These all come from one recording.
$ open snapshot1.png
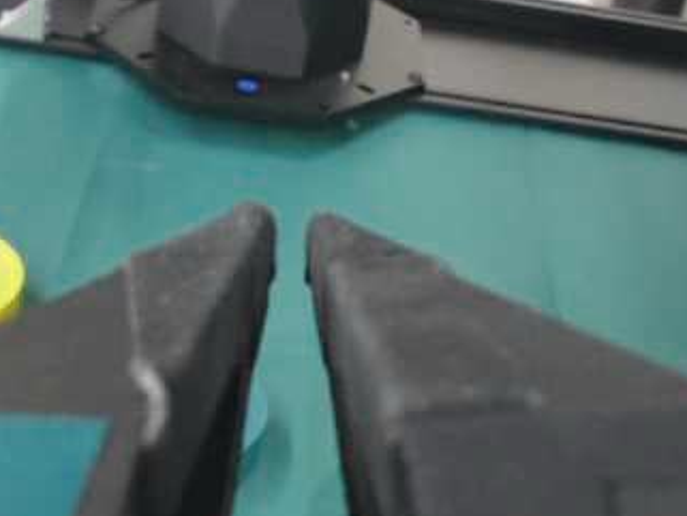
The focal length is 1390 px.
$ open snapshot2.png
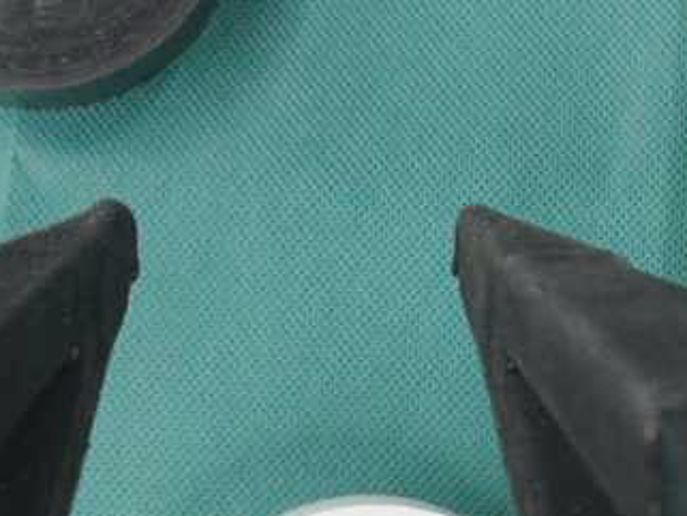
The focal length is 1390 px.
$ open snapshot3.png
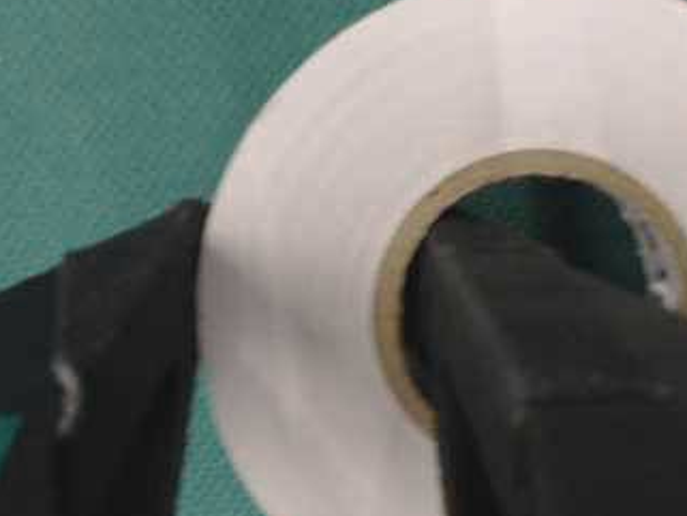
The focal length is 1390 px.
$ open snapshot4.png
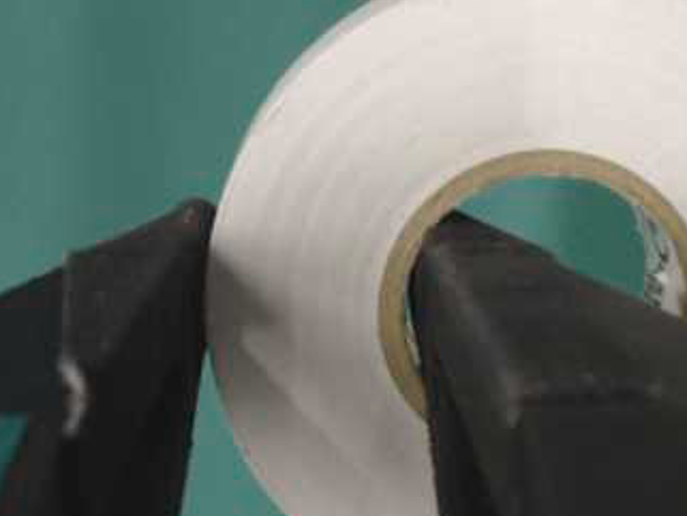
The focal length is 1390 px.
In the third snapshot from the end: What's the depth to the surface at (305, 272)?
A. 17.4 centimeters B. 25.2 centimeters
B. 25.2 centimeters
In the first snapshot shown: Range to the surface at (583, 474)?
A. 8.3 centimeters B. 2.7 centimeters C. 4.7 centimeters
A. 8.3 centimeters
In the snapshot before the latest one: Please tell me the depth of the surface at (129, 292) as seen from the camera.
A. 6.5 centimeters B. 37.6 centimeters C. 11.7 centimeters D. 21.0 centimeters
C. 11.7 centimeters
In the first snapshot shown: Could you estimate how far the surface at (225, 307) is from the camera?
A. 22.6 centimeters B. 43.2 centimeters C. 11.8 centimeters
C. 11.8 centimeters
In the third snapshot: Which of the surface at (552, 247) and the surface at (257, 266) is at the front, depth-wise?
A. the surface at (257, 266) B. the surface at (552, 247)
A. the surface at (257, 266)
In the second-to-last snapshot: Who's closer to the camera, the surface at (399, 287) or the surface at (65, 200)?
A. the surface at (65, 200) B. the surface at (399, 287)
B. the surface at (399, 287)
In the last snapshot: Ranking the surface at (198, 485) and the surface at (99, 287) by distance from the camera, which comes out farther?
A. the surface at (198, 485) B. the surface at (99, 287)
A. the surface at (198, 485)
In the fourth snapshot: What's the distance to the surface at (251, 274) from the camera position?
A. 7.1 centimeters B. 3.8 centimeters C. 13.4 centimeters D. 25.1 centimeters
C. 13.4 centimeters
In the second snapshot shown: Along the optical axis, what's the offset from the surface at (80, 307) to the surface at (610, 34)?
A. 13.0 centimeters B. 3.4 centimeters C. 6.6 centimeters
A. 13.0 centimeters
